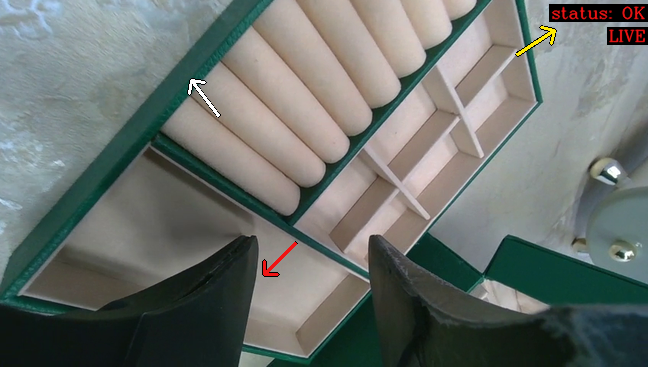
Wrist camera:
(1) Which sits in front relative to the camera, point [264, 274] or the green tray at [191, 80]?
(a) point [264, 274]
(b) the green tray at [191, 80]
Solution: (b) the green tray at [191, 80]
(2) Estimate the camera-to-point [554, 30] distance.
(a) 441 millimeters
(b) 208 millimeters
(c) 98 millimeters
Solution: (b) 208 millimeters
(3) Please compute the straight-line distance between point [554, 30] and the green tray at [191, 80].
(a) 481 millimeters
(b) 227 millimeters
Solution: (b) 227 millimeters
